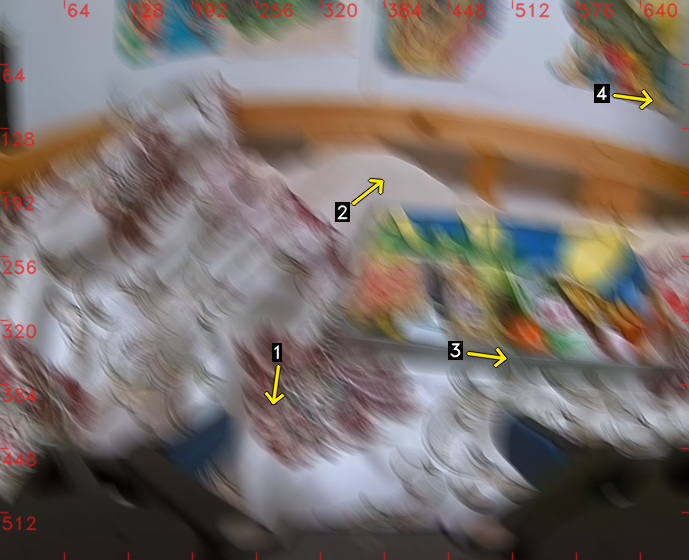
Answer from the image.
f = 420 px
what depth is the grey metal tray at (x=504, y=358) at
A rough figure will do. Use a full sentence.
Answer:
Looking through the camera, the grey metal tray at (x=504, y=358) is about 35 centimeters away.
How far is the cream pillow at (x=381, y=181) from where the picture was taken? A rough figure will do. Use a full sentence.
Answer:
From the viewpoint of this photo, the cream pillow at (x=381, y=181) is 59 centimeters away.
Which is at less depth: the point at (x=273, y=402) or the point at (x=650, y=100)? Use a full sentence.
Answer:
In the comparison between the point at (x=273, y=402) and the point at (x=650, y=100), the closer to the camera is the point at (x=273, y=402).
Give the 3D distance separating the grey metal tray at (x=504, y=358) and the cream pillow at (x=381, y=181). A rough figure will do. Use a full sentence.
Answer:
In the real scene, the grey metal tray at (x=504, y=358) and the cream pillow at (x=381, y=181) are separated by 34 centimeters, point to point.
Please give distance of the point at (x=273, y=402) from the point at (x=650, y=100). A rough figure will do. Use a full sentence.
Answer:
A string stretched from the point at (x=273, y=402) to the point at (x=650, y=100) would measure 75 centimeters.
